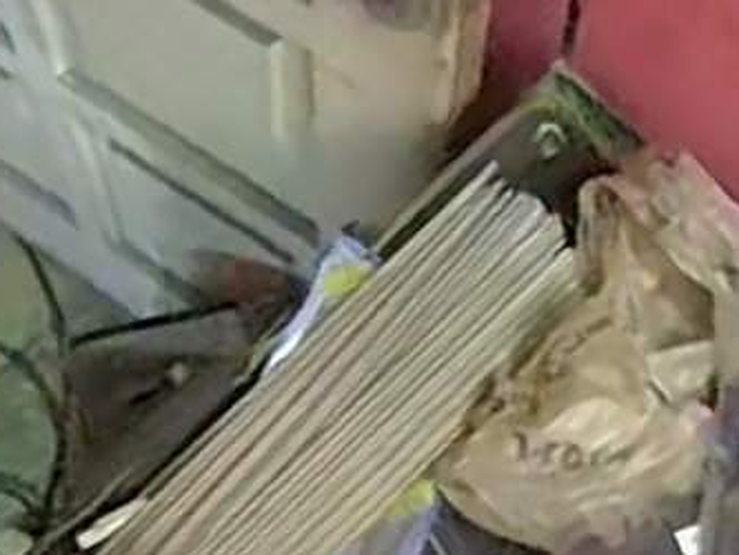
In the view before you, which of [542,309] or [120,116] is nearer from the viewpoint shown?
[542,309]

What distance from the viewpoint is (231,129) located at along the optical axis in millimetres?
1107

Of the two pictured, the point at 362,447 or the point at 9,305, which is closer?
the point at 362,447

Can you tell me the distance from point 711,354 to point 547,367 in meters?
0.088

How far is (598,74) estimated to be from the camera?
2.718ft

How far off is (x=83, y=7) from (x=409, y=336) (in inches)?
18.28

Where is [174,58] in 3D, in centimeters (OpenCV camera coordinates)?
(-14.5, -16.1, 107.2)

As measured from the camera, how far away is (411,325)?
29.69 inches

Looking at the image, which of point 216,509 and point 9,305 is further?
point 9,305

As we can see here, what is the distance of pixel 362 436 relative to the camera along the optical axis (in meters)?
0.733

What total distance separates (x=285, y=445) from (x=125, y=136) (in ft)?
1.888

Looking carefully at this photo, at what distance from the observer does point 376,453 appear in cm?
73.1

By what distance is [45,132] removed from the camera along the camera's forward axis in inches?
52.32

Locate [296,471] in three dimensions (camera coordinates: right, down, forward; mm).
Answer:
(-37, 99, 721)

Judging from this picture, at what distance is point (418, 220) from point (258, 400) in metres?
0.133

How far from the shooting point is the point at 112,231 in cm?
140.0

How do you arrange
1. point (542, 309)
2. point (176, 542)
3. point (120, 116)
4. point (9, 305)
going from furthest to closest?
point (9, 305)
point (120, 116)
point (542, 309)
point (176, 542)

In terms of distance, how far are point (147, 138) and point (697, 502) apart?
0.656 metres

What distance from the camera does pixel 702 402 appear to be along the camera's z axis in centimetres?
72.7

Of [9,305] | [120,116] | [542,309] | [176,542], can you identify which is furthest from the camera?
[9,305]

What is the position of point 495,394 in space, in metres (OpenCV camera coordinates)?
(0.064, 0.060, 0.727)

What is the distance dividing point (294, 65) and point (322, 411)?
0.298 metres

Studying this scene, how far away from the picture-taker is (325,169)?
1.082 meters
